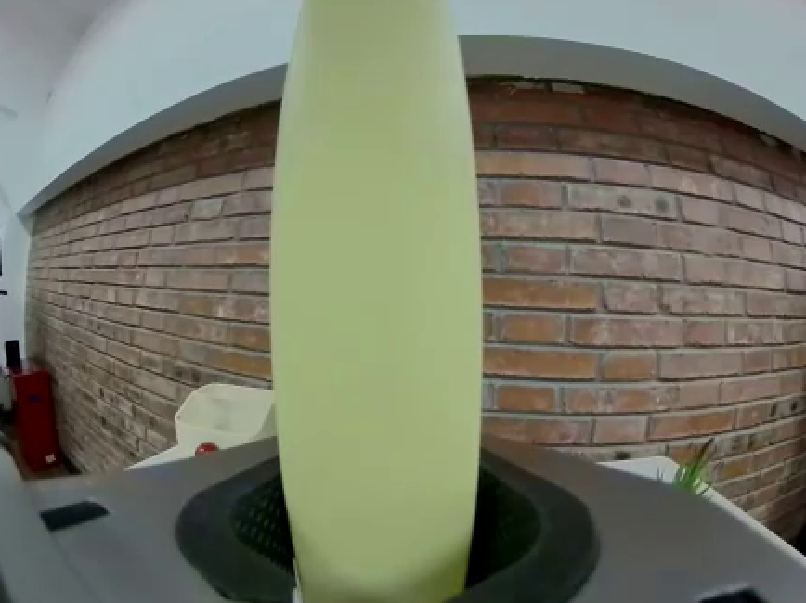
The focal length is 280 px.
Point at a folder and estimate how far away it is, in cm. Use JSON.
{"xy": [376, 294], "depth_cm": 5.6}
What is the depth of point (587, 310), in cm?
41.2
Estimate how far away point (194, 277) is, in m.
0.588
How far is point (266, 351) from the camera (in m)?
0.534
